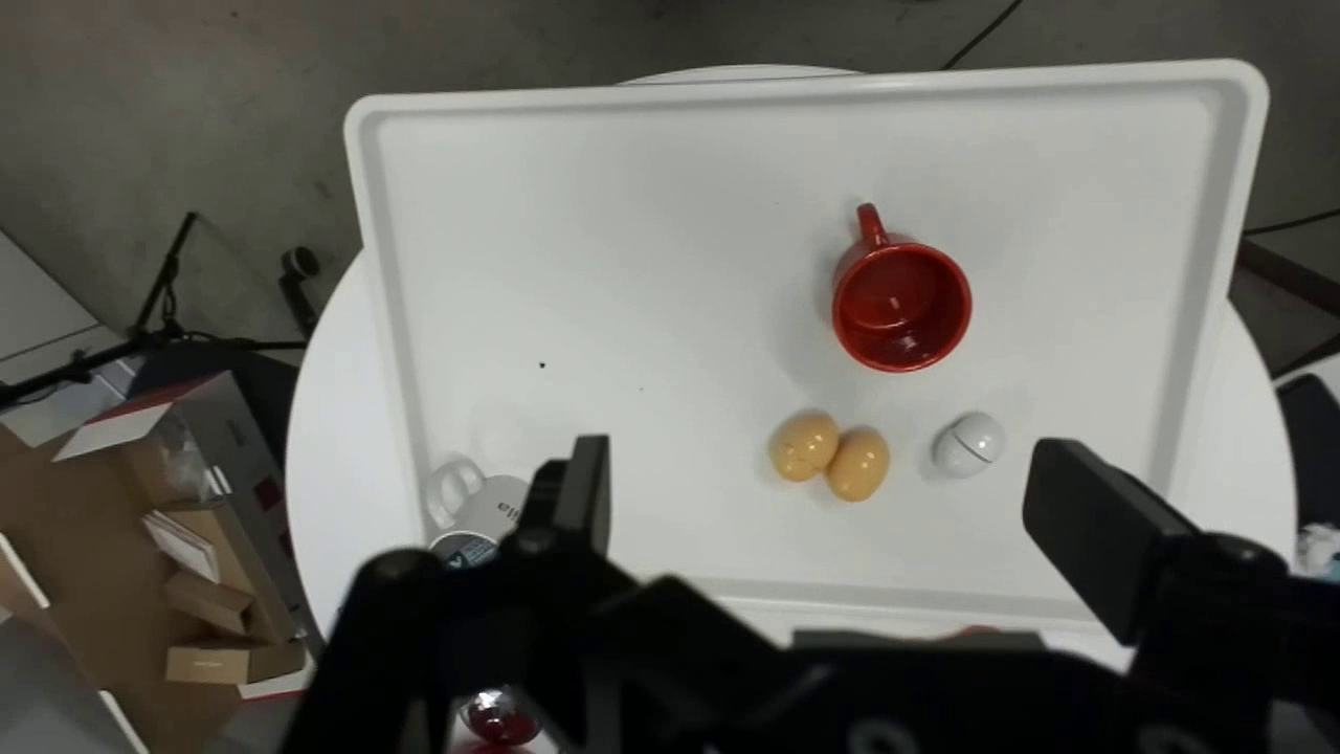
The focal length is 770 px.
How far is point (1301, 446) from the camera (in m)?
0.87
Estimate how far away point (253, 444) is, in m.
1.17
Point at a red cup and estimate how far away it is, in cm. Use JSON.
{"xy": [900, 284], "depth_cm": 58.7}
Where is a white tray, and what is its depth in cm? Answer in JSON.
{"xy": [611, 226], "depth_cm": 62.1}
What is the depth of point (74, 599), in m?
1.01
